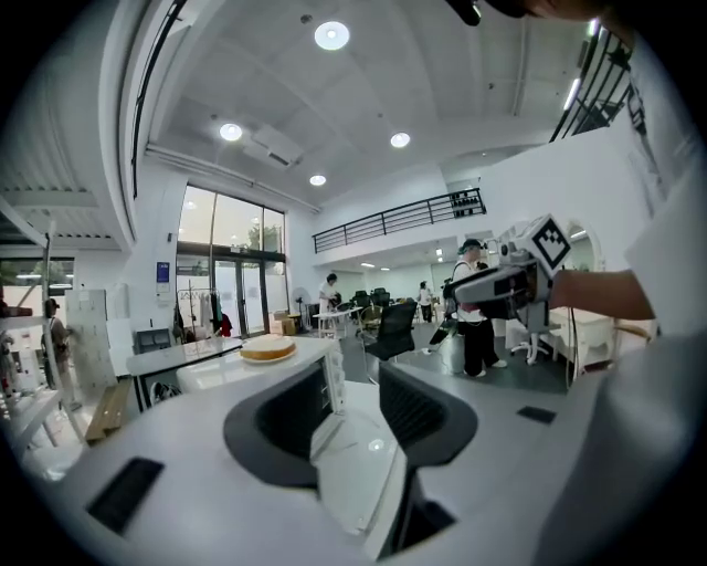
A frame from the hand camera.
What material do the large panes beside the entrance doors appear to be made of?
Transparent glass
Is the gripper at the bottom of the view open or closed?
The gripper is open, with a gap between its two dark jaws.
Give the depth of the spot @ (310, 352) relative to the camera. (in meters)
0.45
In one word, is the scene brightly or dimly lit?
Brightly
